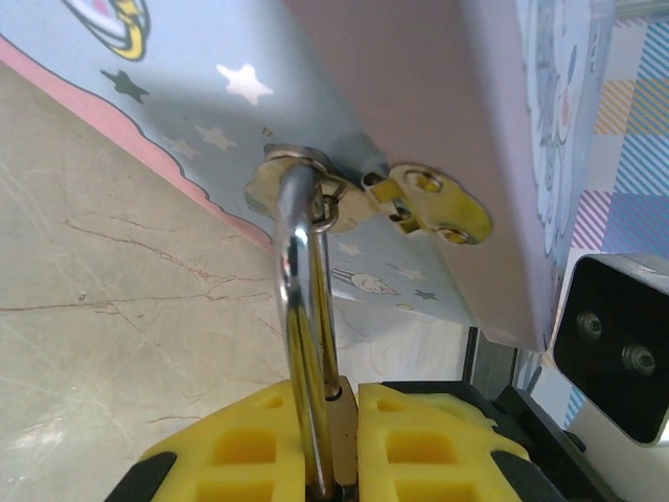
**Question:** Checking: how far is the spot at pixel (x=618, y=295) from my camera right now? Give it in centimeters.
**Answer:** 12 centimetres

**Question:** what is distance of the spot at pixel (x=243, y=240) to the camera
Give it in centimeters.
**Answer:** 12 centimetres

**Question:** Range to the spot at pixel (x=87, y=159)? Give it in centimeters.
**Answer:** 8 centimetres

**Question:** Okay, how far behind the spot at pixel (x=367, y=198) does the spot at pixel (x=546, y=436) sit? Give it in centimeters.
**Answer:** 7 centimetres

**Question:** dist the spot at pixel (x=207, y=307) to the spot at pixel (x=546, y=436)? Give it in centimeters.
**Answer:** 12 centimetres

